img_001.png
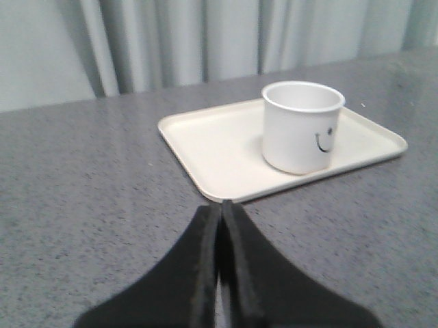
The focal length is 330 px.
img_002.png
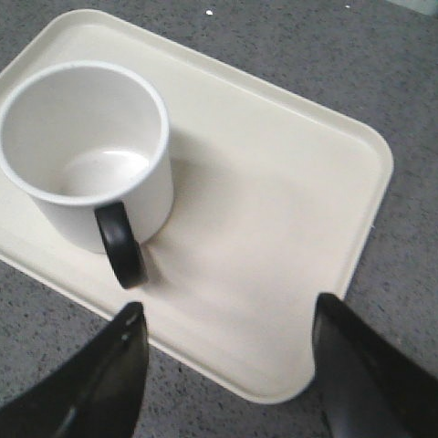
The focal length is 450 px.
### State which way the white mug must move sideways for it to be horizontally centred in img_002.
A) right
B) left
A) right

